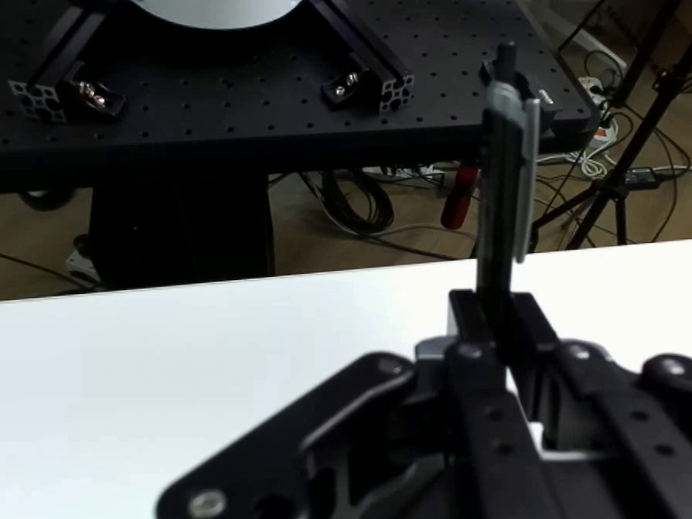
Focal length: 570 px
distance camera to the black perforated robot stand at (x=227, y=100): 460 mm
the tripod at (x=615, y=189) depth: 959 mm
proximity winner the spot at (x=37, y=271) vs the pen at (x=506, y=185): the pen at (x=506, y=185)
